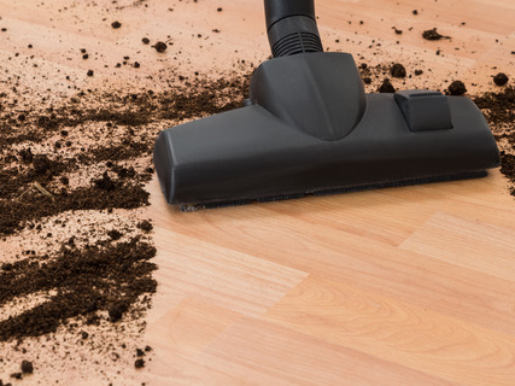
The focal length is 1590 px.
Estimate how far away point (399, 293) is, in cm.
116.8
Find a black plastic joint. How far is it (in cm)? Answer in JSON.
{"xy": [290, 3], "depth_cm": 132.7}
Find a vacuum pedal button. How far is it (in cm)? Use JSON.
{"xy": [425, 110], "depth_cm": 126.0}
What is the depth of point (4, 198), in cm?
127.4
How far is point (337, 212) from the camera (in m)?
1.260
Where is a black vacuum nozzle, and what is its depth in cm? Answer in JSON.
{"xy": [320, 138], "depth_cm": 124.0}
